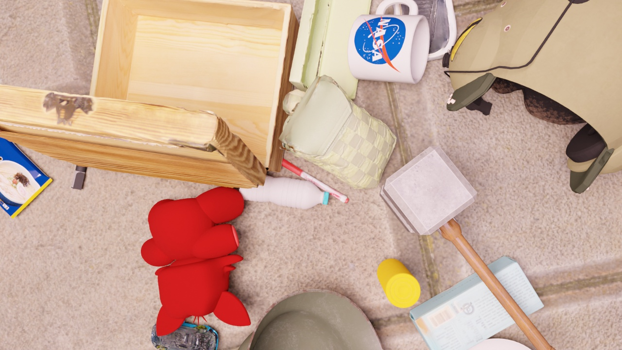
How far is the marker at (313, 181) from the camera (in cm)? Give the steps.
Edge pixels: (281, 161), (348, 201)
Real span across the view ≈ 12.1 cm
Span in the image = sqrt((348 - 281)^2 + (201 - 161)^2) = 78 px
Focal length ≈ 450 px
Distance from the camera = focal length * real span / span in the image = 450 * 12.1 / 78 = 69.8 cm
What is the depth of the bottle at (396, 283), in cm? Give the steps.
Edge pixels: (383, 260), (413, 305)
Real span across the view ≈ 7.5 cm
Span in the image = sqrt((413 - 383)^2 + (305 - 260)^2) = 54 px
Distance from the camera = focal length * real span / span in the image = 450 * 7.5 / 54 = 62.5 cm
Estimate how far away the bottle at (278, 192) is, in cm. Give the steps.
Edge pixels: (239, 188), (327, 201)
Real span across the view ≈ 13.6 cm
Span in the image = sqrt((327 - 239)^2 + (201 - 188)^2) = 89 px
Distance from the camera = focal length * real span / span in the image = 450 * 13.6 / 89 = 68.8 cm
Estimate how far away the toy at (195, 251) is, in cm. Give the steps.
Edge pixels: (223, 186), (223, 322)
Real span across the view ≈ 19.6 cm
Span in the image = 322 - 186 = 136 px
Distance from the camera = focal length * real span / span in the image = 450 * 19.6 / 136 = 64.9 cm
